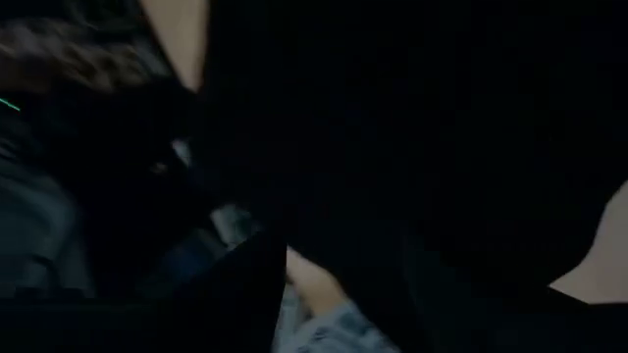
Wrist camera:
<question>Tell me whether the dark grey garment seen at (339, 332) is above or below the gripper axis in the wrist view, and how far. Give it in inches.</question>
<answer>5.3 down</answer>
<question>The dark grey garment seen at (339, 332) is how far from the camera in inches?</question>
<answer>9.2</answer>
